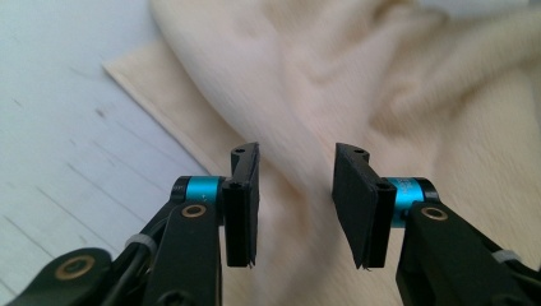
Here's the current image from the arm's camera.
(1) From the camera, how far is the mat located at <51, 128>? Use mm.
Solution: ~181 mm
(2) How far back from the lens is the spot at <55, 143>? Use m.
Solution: ~0.175 m
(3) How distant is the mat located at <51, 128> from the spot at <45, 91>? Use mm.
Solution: ~36 mm
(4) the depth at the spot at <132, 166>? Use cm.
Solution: ~17.1 cm
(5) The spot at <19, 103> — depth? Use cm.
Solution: ~18.9 cm
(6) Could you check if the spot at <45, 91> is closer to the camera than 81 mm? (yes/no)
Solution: No
